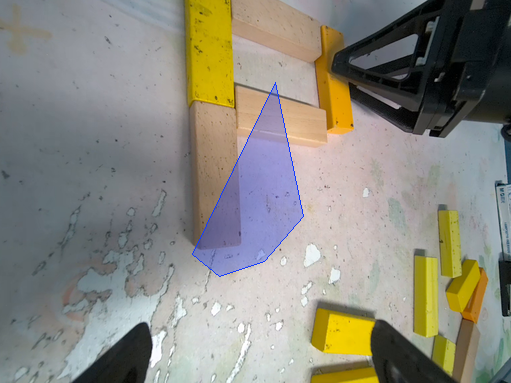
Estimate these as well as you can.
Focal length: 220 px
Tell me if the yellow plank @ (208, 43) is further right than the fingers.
no
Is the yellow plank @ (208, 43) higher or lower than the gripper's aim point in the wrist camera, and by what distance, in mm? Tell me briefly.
A correction of 106 mm up.
